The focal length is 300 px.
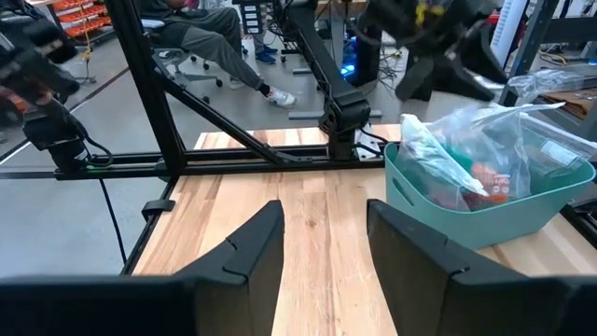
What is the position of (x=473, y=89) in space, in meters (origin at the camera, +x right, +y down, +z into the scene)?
(0.219, -0.097, 0.372)

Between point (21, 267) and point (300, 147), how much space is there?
1.53m

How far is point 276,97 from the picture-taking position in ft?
8.70

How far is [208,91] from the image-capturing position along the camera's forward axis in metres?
3.02

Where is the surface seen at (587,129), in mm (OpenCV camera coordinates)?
(1222, -159, 1260)

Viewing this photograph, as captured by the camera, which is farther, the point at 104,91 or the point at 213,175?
the point at 104,91

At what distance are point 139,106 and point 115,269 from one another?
182.8cm

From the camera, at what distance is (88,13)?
3.88 m

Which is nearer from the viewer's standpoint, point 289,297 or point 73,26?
point 289,297

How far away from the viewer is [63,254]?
143.0cm

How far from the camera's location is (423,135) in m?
0.46

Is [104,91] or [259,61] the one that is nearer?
[104,91]

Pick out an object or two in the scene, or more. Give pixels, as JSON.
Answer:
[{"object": "clear plastic bag", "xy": [466, 140]}]

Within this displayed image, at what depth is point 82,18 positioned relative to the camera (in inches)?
145.35

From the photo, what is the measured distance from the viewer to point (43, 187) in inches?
73.39

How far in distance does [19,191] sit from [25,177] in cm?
14.2

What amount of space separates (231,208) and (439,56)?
42.5 cm

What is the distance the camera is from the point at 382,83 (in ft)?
9.60
